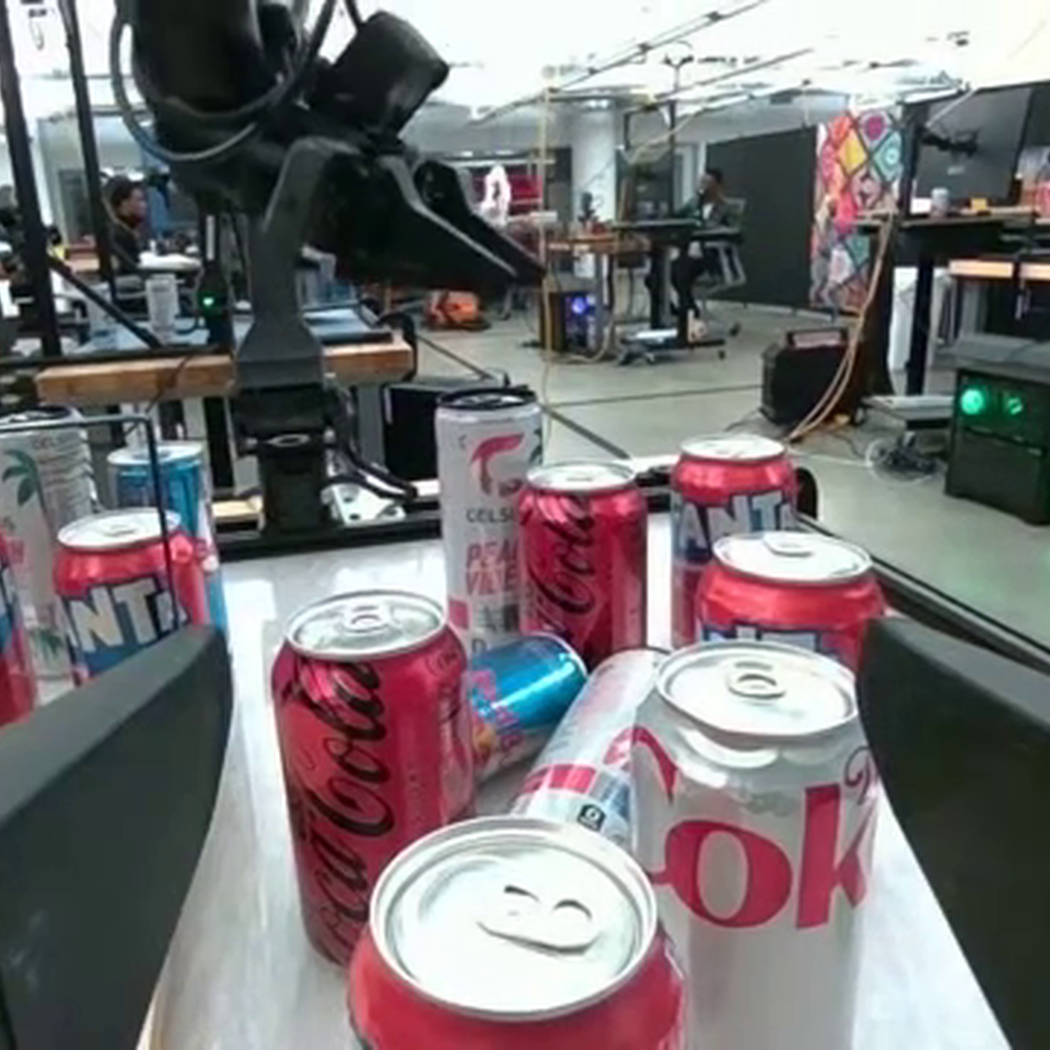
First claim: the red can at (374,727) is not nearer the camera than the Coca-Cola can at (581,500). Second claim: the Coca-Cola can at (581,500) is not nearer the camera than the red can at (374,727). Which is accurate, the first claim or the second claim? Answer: The second claim.
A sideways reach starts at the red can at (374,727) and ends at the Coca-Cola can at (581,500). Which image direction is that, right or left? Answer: Right.
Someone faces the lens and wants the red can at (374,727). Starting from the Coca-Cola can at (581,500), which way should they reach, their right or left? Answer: Right.
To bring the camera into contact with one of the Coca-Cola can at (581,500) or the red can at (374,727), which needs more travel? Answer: The Coca-Cola can.
